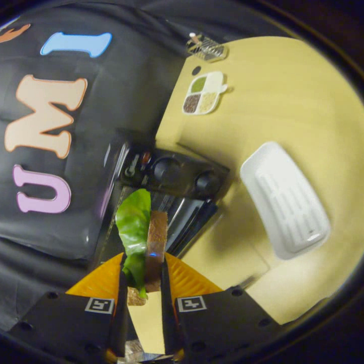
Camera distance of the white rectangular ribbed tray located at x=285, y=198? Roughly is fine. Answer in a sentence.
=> The depth is 20 centimeters.
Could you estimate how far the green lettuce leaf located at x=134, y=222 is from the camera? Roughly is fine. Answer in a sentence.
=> The green lettuce leaf located at x=134, y=222 sits about 12 centimeters away.
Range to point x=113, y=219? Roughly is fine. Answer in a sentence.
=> I'd estimate 22 centimeters.
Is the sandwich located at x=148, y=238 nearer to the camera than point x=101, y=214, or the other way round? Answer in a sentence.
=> The sandwich located at x=148, y=238 is closest.
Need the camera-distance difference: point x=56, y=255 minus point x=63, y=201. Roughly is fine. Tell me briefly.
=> Something like 11 centimeters.
